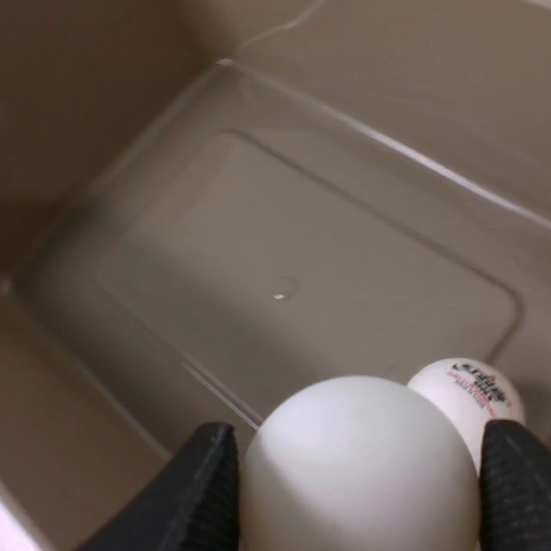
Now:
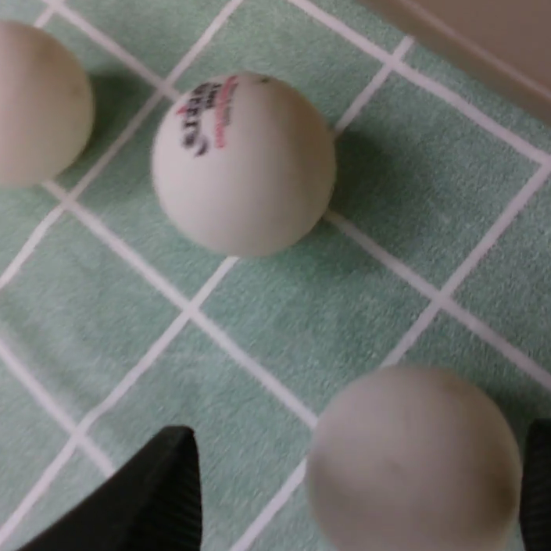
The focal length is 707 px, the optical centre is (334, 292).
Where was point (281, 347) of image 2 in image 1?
out of view
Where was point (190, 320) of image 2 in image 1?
out of view
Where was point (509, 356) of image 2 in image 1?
out of view
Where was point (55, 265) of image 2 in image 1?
out of view
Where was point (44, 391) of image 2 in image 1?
out of view
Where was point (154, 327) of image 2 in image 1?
out of view
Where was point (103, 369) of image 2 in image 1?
out of view
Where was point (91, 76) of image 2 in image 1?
out of view
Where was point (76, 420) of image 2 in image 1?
out of view
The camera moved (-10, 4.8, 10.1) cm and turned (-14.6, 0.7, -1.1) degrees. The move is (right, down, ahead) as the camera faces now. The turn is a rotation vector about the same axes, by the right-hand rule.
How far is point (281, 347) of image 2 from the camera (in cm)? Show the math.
Match in image 1: out of view, so can't triangulate
Depth by eye ≈ 17.2 cm
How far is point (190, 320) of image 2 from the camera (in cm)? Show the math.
Match in image 1: out of view, so can't triangulate
Depth by eye ≈ 17.9 cm
